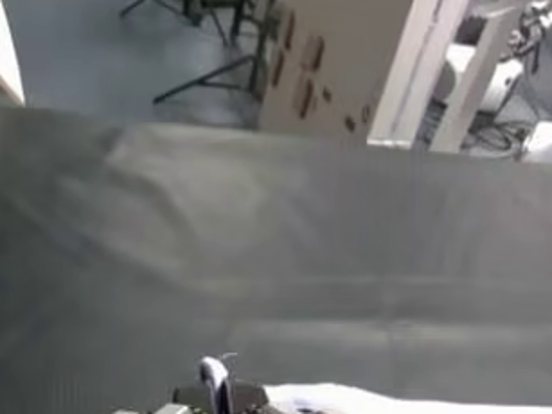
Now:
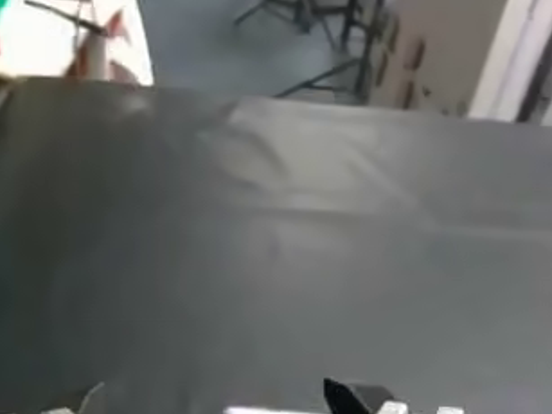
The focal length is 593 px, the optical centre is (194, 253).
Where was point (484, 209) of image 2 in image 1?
[470, 292]
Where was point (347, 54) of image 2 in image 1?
[239, 51]
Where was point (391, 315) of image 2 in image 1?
out of view
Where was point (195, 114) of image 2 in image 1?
[59, 148]
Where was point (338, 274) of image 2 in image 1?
out of view
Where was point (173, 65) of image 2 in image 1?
[54, 57]
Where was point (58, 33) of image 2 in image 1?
out of view
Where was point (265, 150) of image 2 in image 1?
[163, 206]
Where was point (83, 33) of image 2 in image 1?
out of view
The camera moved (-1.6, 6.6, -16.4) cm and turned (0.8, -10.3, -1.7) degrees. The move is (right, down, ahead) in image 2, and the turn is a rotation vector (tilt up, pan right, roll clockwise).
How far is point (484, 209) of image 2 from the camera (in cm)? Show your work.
Match in image 1: (470, 292)
Lens distortion: small
Without the rotation = (470, 292) rotated by (-0.8, 10.3, 1.7) degrees = (612, 316)
Shift in x = 612 - 484 = 128 px
Pixels from centre = 612 - 194 = 418 px
Depth = (focal length * move right - pixels from centre * move ahead) / shift = (593 * (-1.6) - 418 * (-16.4)) / 128 = (-948.8 - (-6855.2)) / 128 = 5906.4 / 128 = 46.1 cm
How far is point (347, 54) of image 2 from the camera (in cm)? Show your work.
Match in image 1: (239, 51)
Lens distortion: small
Without the rotation = (239, 51) rotated by (-0.8, 10.3, 1.7) degrees = (355, 57)
Shift in x = 355 - 347 = 8 px, too small to triangulate
Depth by eye: about 299.3 cm
